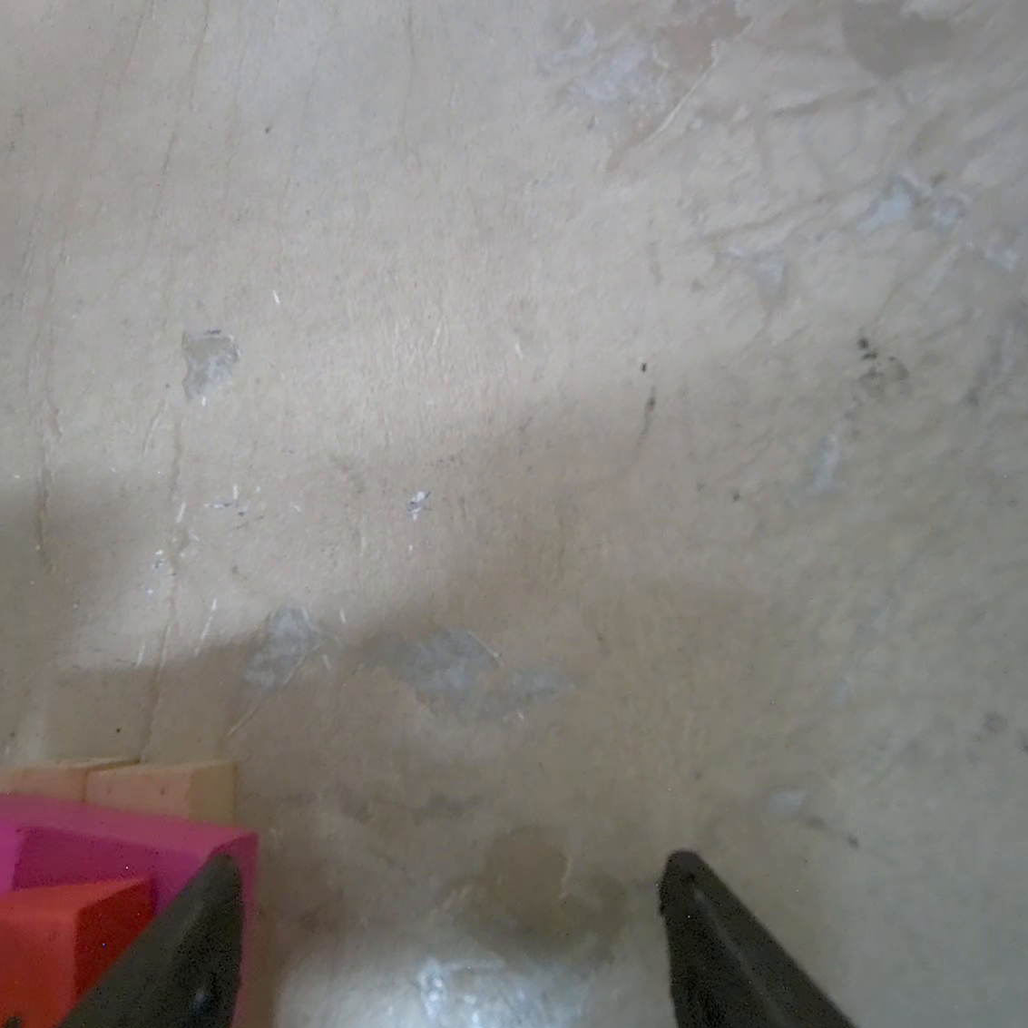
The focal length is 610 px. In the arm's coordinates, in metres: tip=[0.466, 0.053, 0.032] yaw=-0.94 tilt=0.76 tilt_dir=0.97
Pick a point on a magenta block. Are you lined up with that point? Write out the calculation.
Magenta block: pixel (69, 839)
Where the gripper would land, going straight down: (471, 862)
Offset right in the image ≈ -0.061 m
Offset up in the image ≈ 0.006 m
Image right, in the arm's axes = (cos(yaw), sin(yaw)) = (cos(-0.94), sin(-0.94)) = (0.590, -0.808)
Image up, in the arm's axes = (-sin(yaw), cos(yaw)) = (0.808, 0.590)
Move = offset right × image right + offset up × image up = -0.061 × (0.590, -0.808) + 0.006 × (0.808, 0.590) = (-0.031, 0.053) m
New position = tip + move = (0.466, 0.053) + (-0.031, 0.053) = (0.435, 0.106) m
Distance to move = √((-0.031)² + 0.053²) = 0.061 m
Lined up (within 0.02 m)? 0.061 ≥ 0.02, so no
